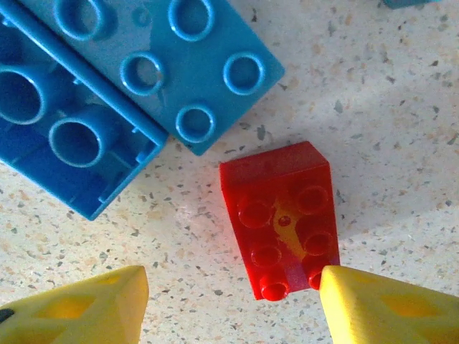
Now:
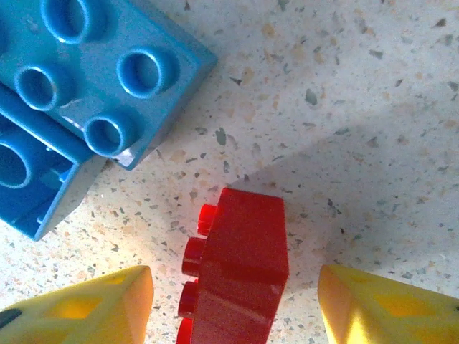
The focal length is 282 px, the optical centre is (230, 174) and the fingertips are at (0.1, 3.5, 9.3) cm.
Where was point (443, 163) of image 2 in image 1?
[421, 165]
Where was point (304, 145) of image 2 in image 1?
[326, 144]
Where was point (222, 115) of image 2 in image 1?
[266, 114]
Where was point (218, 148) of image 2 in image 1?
[256, 142]
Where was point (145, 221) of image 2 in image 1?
[173, 206]
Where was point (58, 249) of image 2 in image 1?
[70, 234]
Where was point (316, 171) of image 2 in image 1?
[332, 167]
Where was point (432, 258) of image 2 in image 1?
[403, 238]
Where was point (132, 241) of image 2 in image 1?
[155, 225]
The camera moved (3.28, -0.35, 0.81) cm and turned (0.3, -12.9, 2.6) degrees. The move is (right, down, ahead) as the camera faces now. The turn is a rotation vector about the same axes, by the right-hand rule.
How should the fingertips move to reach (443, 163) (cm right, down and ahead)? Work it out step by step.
In image 1: (421, 165)
Lens distortion: small
Corrected for the turn = (421, 165) rotated by (-0.3, 12.9, -2.6) degrees = (532, 153)
Shift in x = 532 - 443 = 89 px
Pixels from centre = 532 - 230 = 302 px
Depth = (focal length * move right - pixels from centre * move ahead) / shift = (282 * 3.28 - 302 * 0.81) / 89 = (924.96 - 244.62) / 89 = 680.34 / 89 = 7.6 cm
Right of the camera = (x - centre x) * depth / focal length = (443 - 230) * 7.6 / 282 = 5.7 cm
Down from the camera = (y - centre y) * depth / focal length = (163 - 174) * 7.6 / 282 = -0.3 cm
Offset = (right, down, depth) - fingertips = (5.7, -0.3, 7.6) - (0.1, 3.5, 9.3) = (5.6, -3.8, -1.7) cm
Would closing now pinch that exact spot? no
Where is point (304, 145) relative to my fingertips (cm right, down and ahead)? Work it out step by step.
In image 1: (326, 144)
Lens distortion: small
Corrected for the turn = (326, 144) rotated by (-0.3, 12.9, -2.6) degrees = (402, 136)
Shift in x = 402 - 304 = 98 px
Pixels from centre = 402 - 230 = 172 px
Depth = (focal length * move right - pixels from centre * move ahead) / shift = (282 * 3.28 - 172 * 0.81) / 98 = (924.96 - 139.32) / 98 = 785.64 / 98 = 8.0 cm
Right of the camera = (x - centre x) * depth / focal length = (304 - 230) * 8.0 / 282 = 2.1 cm
Down from the camera = (y - centre y) * depth / focal length = (145 - 174) * 8.0 / 282 = -0.8 cm
Offset = (right, down, depth) - fingertips = (2.1, -0.8, 8.0) - (0.1, 3.5, 9.3) = (2.0, -4.3, -1.3) cm
Would closing now pinch that exact spot? no
